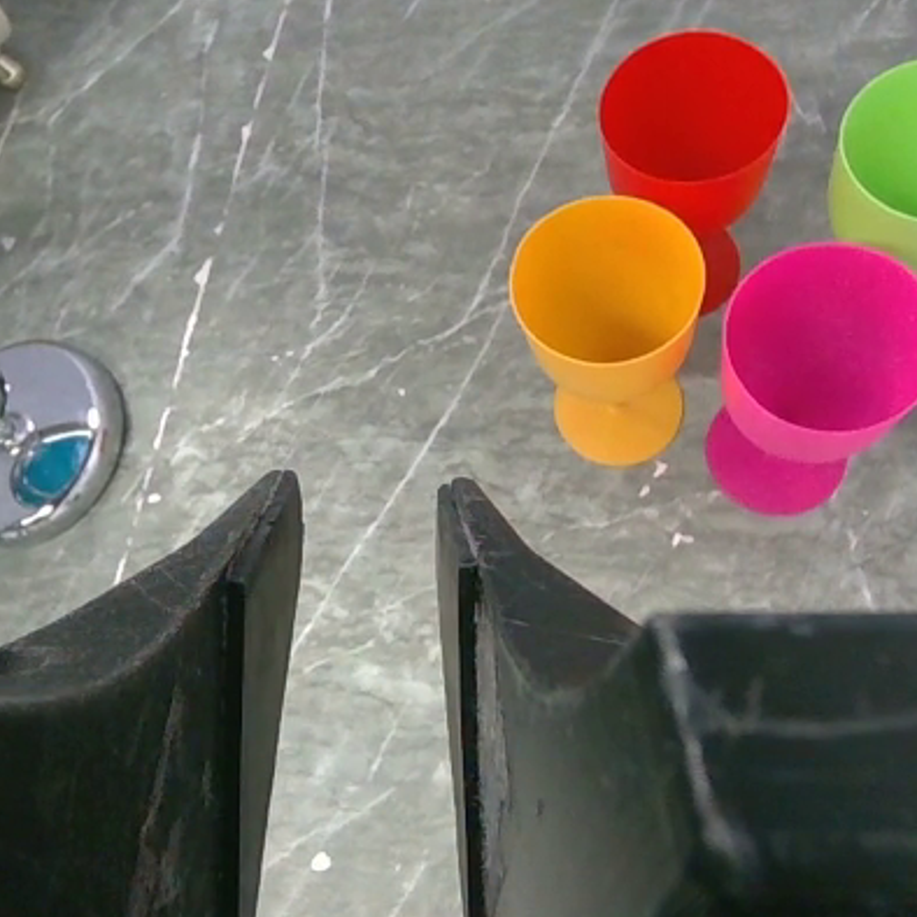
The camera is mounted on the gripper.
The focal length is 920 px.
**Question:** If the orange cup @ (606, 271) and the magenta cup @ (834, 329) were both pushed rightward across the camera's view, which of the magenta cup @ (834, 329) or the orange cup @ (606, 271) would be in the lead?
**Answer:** The magenta cup

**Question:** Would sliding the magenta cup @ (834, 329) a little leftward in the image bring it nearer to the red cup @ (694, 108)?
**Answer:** Yes

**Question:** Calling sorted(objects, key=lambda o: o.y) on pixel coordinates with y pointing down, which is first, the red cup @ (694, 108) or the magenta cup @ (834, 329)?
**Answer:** The red cup

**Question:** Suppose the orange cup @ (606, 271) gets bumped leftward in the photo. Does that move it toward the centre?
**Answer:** Yes

